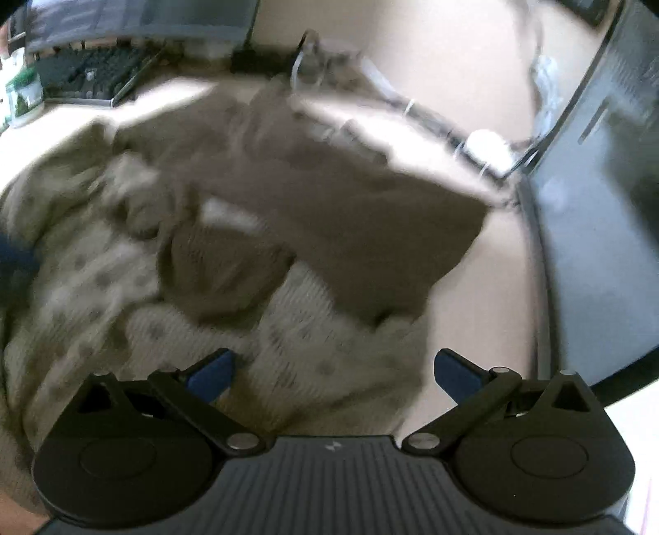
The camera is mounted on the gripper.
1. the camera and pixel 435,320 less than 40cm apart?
Yes
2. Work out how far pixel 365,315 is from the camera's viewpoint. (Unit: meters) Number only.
0.179
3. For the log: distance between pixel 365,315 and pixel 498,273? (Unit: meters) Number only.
0.161
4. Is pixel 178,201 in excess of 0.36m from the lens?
No
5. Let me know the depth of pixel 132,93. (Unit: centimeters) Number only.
30.9
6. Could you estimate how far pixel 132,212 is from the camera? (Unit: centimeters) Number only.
17.9
